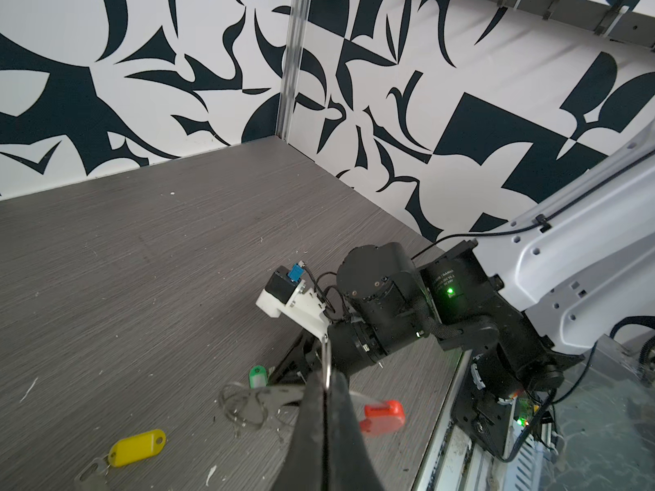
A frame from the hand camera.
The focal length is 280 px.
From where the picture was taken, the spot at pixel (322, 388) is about 3.5 in away.
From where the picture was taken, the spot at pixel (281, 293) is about 12.1 in away.
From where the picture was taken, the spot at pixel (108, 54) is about 18.7 in away.
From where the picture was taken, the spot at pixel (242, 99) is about 29.1 in away.
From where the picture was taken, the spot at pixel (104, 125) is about 20.7 in away.
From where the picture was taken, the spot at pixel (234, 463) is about 11.9 in away.
